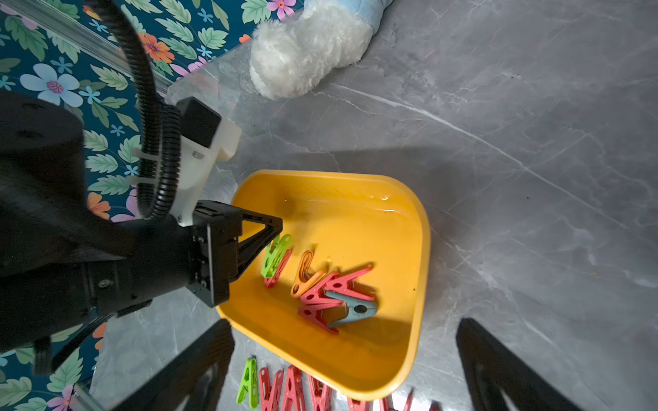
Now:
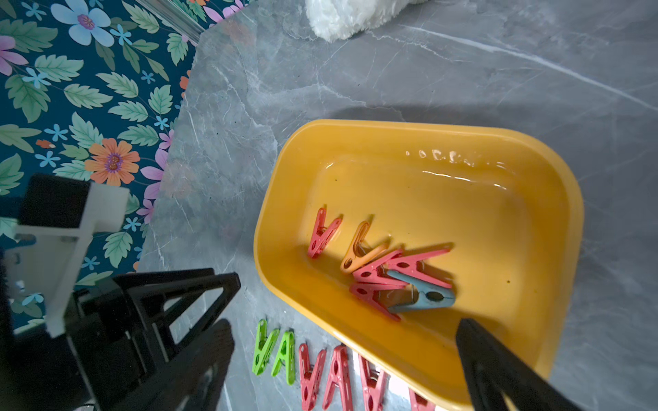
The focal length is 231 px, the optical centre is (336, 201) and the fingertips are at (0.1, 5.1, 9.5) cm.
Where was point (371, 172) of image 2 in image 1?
[312, 208]
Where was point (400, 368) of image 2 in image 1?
[334, 376]
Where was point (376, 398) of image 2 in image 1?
[322, 406]
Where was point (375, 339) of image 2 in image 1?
[315, 354]
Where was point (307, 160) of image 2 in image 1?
[259, 201]
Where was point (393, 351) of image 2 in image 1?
[330, 362]
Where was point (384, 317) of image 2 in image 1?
[325, 332]
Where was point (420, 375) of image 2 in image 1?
[350, 379]
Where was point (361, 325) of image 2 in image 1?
[305, 344]
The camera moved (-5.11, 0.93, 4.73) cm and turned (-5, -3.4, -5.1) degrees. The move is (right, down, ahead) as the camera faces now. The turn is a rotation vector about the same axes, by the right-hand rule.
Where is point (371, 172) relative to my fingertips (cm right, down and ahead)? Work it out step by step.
Same point in image 1: (312, 208)
Lens distortion: small
Corrected for the turn = (312, 208) rotated by (5, 3.4, 5.1) degrees = (326, 186)
Parallax in x = 326 - 371 = -45 px
Pixels from centre = 326 - 336 = -10 px
Depth = (focal length * move right - pixels from centre * move ahead) / parallax = (231 * (-5.11) - (-10) * 4.73) / (-45) = (-1180.41 - (-47.3)) / (-45) = -1133.11 / (-45) = 25.2 cm
Right of the camera: about 3.8 cm
Down from the camera: about -2.9 cm
Offset = (right, down, depth) - fingertips = (3.8, -2.9, 25.2) - (0.1, 5.1, 9.5) = (3.7, -8.0, 15.7) cm
Between the fingers? no
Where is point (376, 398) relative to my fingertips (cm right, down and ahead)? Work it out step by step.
Same point in image 1: (322, 406)
Lens distortion: small
Corrected for the turn = (322, 406) rotated by (5, 3.4, 5.1) degrees = (320, 371)
Parallax in x = 320 - 376 = -56 px
Pixels from centre = 320 - 336 = -16 px
Depth = (focal length * move right - pixels from centre * move ahead) / parallax = (231 * (-5.11) - (-16) * 4.73) / (-56) = (-1180.41 - (-75.68)) / (-56) = -1104.73 / (-56) = 19.7 cm
Right of the camera: about 3.3 cm
Down from the camera: about 15.8 cm
Offset = (right, down, depth) - fingertips = (3.3, 15.8, 19.7) - (0.1, 5.1, 9.5) = (3.2, 10.7, 10.2) cm
Between the fingers? no
